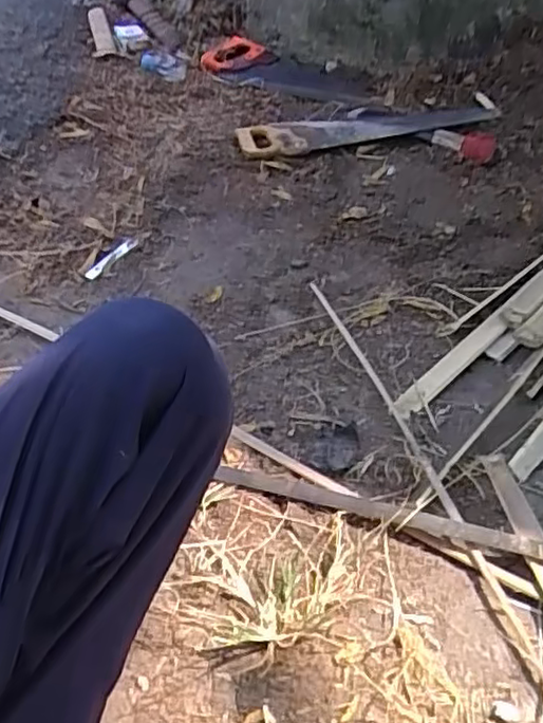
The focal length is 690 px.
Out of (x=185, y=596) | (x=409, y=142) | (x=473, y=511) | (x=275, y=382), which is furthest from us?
(x=409, y=142)

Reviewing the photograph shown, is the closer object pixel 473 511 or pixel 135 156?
pixel 473 511

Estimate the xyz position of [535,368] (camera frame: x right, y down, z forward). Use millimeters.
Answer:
(352, 9, 911)

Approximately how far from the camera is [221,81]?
164.5 centimetres

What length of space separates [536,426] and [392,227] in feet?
1.579

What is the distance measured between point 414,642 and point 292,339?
1.524 ft

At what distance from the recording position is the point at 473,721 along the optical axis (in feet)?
1.996

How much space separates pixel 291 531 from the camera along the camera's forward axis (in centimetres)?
74.4

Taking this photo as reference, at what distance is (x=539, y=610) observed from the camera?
682 mm

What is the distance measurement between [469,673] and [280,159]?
1011mm

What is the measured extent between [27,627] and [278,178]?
3.458ft

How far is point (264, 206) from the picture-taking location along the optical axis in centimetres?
127.6

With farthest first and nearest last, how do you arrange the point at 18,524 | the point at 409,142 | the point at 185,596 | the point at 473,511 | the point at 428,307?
the point at 409,142 → the point at 428,307 → the point at 473,511 → the point at 185,596 → the point at 18,524

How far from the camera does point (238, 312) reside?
1.057 m

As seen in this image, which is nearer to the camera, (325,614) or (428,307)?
(325,614)

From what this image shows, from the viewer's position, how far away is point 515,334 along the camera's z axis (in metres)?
0.948

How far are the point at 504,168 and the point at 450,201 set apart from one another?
137mm

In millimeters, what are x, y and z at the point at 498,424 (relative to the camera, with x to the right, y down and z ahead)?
(284, 79, 859)

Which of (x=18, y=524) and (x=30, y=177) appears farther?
(x=30, y=177)

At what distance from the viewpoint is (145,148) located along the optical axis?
145.3cm

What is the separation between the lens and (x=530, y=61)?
1375 mm

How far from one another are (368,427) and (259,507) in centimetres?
18.4

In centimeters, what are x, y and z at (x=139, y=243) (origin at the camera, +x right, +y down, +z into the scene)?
(-23.2, -20.8, 121.0)
